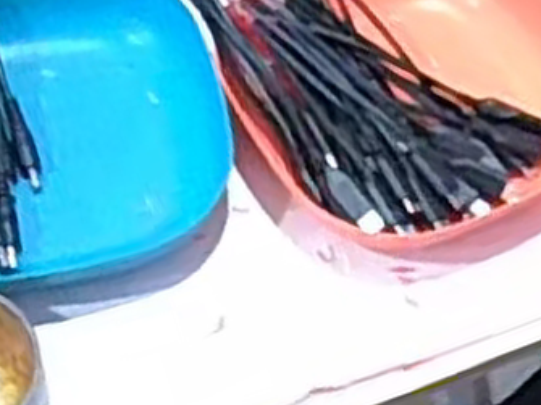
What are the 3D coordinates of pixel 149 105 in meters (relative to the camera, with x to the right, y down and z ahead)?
(-0.048, -0.038, 0.504)

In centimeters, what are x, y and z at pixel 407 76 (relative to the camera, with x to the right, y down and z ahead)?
(5.5, -5.0, 50.5)

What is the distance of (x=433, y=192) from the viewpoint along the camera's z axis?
0.465 m

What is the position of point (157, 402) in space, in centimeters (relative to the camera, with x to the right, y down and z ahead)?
(-4.0, 7.1, 44.3)

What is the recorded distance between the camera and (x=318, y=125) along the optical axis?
479 mm

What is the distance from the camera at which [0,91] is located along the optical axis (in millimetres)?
493

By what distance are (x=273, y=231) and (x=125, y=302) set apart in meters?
0.063

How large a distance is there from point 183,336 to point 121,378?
2.8 centimetres

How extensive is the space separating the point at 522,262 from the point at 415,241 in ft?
0.140

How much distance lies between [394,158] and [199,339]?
0.099 meters

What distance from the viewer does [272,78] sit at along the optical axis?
0.487 metres

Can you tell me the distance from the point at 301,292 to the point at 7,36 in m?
0.164

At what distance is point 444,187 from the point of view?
46.6cm

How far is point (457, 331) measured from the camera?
0.460 meters

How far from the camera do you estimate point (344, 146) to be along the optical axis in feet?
1.552

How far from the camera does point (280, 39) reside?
0.490 metres

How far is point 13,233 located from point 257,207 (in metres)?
0.093

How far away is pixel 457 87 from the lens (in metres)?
0.519
